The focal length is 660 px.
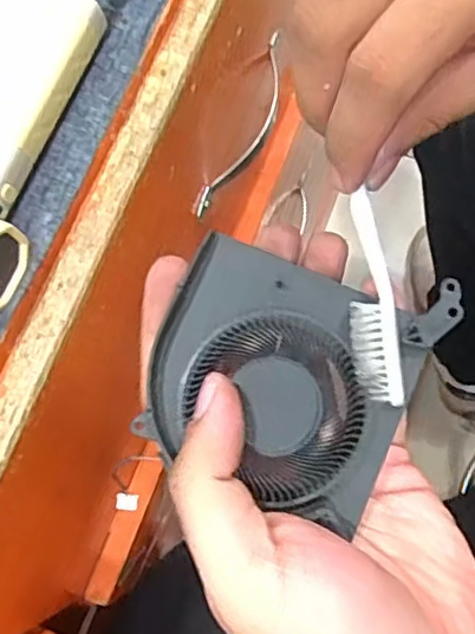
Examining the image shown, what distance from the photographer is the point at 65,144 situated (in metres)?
0.291

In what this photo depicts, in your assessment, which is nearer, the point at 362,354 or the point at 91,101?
the point at 362,354

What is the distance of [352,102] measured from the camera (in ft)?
0.587

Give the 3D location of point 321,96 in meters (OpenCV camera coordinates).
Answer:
(0.026, -0.068, 0.201)

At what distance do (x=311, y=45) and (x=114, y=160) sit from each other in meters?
0.129

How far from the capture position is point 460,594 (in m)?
0.205

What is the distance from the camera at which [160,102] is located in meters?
0.294

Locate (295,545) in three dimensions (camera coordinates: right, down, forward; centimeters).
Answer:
(1.6, 6.3, 18.7)

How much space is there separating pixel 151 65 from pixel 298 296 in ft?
0.471

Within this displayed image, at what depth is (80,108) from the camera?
293mm

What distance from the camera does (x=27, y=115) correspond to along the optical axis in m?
0.271

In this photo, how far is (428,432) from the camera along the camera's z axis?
3.242 feet

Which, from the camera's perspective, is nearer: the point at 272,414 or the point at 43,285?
the point at 272,414

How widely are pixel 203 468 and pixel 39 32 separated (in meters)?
0.196

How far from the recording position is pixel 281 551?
0.608 ft

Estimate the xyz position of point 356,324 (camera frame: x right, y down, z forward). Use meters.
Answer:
(0.039, 0.002, 0.215)

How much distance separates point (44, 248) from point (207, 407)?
12.4 cm

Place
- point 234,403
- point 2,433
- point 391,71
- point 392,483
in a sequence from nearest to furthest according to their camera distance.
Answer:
point 391,71
point 234,403
point 392,483
point 2,433

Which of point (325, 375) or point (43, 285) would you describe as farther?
point (43, 285)

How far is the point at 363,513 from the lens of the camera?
0.721 feet

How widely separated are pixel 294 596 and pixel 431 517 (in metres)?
0.063

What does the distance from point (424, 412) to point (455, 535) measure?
2.651 ft

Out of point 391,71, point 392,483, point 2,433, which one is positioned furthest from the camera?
point 2,433
